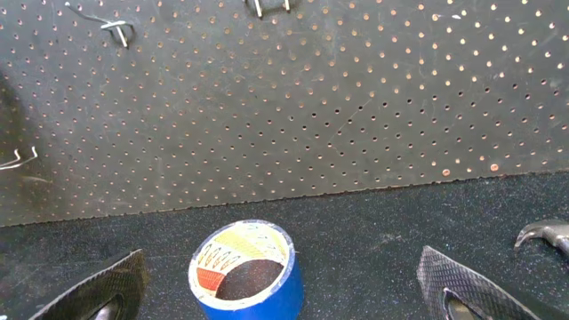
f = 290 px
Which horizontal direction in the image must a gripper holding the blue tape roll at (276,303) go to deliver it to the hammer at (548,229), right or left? right
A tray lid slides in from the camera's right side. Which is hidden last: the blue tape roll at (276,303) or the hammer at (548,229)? the blue tape roll
